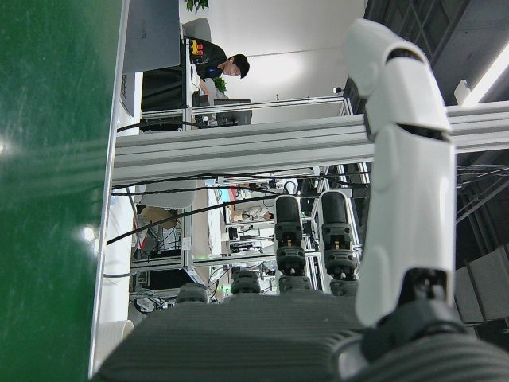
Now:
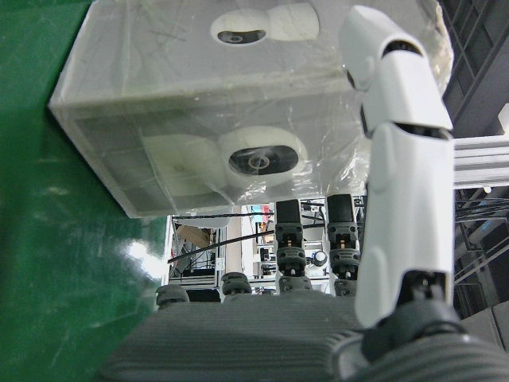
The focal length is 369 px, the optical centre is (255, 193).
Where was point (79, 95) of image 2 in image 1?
out of view
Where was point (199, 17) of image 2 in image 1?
out of view
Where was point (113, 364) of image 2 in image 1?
on the gripper
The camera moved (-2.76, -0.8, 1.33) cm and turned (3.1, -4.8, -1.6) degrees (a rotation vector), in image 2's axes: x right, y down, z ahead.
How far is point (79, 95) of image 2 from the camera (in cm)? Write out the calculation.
Same point in image 1: out of view, so can't triangulate
Estimated depth ≈ 14.1 cm
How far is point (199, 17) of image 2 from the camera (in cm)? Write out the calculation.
Same point in image 1: out of view, so can't triangulate
Estimated depth ≈ 16.4 cm
